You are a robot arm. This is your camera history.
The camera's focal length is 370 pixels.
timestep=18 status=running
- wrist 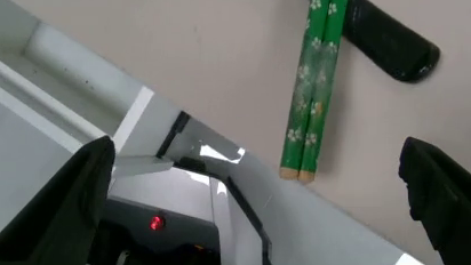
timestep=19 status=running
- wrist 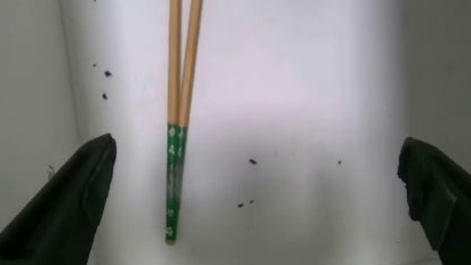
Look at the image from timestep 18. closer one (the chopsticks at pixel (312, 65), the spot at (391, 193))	The chopsticks at pixel (312, 65).
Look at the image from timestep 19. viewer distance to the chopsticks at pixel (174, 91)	0.23 metres.
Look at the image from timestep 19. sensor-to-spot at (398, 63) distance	0.25 metres.
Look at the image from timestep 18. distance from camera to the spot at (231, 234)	0.72 metres.
